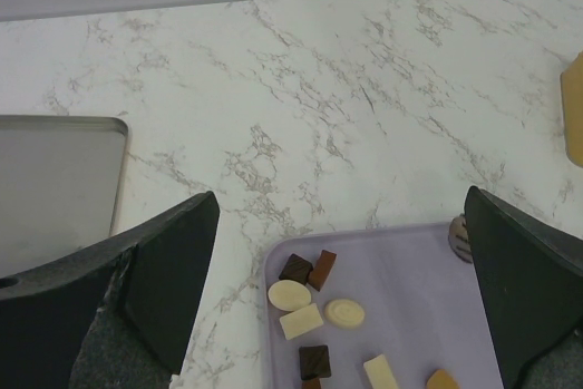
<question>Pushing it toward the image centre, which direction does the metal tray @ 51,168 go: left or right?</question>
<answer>right</answer>
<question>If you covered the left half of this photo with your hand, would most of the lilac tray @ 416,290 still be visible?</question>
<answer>yes</answer>
